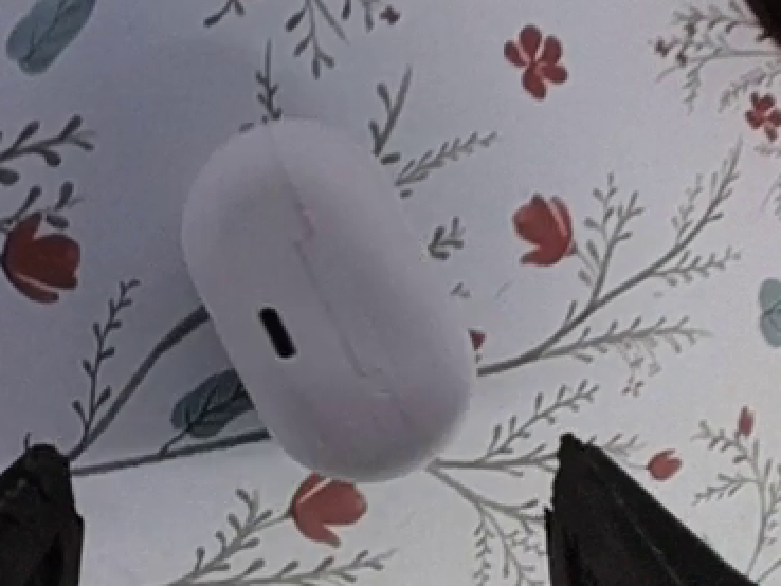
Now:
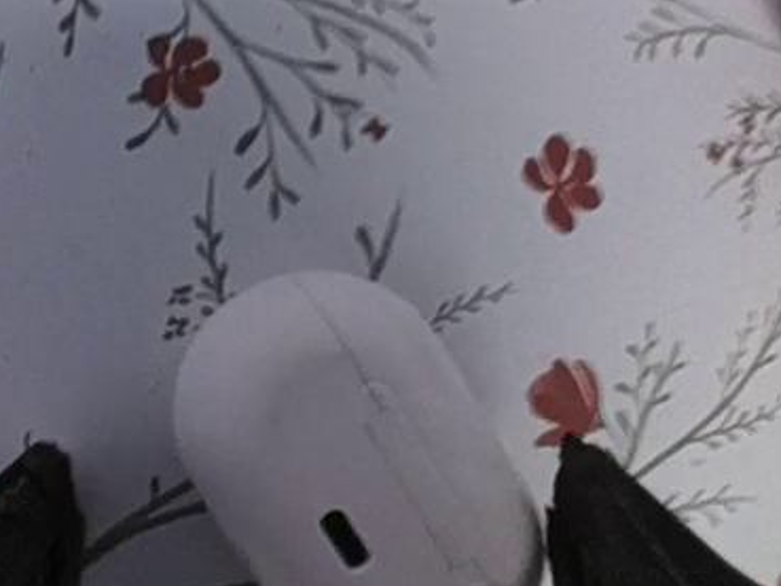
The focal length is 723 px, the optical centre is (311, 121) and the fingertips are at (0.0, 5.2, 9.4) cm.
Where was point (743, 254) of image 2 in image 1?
[690, 130]
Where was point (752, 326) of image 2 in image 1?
[700, 187]
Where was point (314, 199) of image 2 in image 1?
[345, 64]
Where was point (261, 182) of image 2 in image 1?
[305, 51]
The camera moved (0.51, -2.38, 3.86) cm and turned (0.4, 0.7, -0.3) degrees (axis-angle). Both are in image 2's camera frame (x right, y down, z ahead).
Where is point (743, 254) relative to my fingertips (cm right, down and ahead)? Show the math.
Match in image 1: (690, 130)
Lens distortion: too large to triangulate
Estimated depth: about 12.9 cm
Right of the camera: about 8.9 cm
Down from the camera: about 2.7 cm
Offset = (right, down, depth) - fingertips = (8.9, 2.7, 12.9) - (0.0, 5.2, 9.4) = (8.9, -2.5, 3.5) cm
Is that point where the fingertips would close? no
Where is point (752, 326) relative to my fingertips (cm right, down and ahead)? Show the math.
Match in image 1: (700, 187)
Lens distortion: too large to triangulate
Estimated depth: about 12.5 cm
Right of the camera: about 9.0 cm
Down from the camera: about 4.2 cm
Offset = (right, down, depth) - fingertips = (9.0, 4.2, 12.5) - (0.0, 5.2, 9.4) = (9.0, -1.0, 3.1) cm
Is that point where the fingertips would close? no
